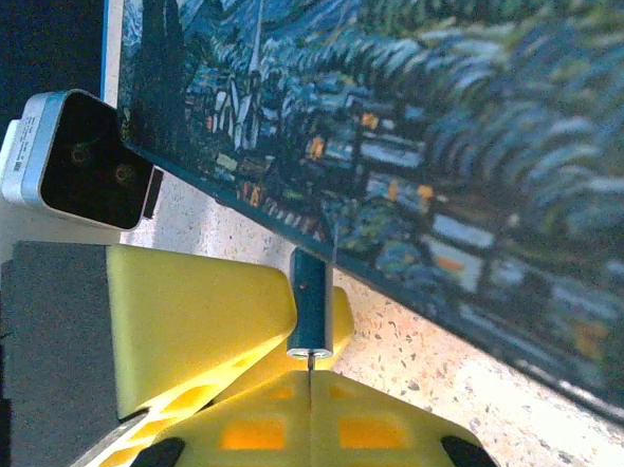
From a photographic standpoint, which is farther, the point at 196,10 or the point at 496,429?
the point at 496,429

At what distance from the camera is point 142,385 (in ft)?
0.248

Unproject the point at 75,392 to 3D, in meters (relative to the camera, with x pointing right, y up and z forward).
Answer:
(-0.047, -0.032, 0.080)

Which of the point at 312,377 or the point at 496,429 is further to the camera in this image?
the point at 496,429

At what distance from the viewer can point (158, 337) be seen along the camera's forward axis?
0.262 feet

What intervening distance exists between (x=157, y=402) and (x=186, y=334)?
13 millimetres

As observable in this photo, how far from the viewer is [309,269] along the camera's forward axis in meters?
0.101

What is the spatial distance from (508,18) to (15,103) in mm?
647

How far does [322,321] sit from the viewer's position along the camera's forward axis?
0.099 meters

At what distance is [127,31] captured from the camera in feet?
0.440

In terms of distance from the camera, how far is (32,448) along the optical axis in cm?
8.1

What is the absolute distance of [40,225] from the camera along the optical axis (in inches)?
5.81

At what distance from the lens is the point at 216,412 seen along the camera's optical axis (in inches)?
2.78

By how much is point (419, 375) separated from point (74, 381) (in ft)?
0.328

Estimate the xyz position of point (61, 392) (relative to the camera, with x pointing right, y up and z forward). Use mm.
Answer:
(-51, -32, 82)

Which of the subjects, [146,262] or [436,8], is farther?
[146,262]

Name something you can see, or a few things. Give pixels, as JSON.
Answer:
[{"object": "key", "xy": [311, 363]}]

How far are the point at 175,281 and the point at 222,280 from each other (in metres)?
0.010
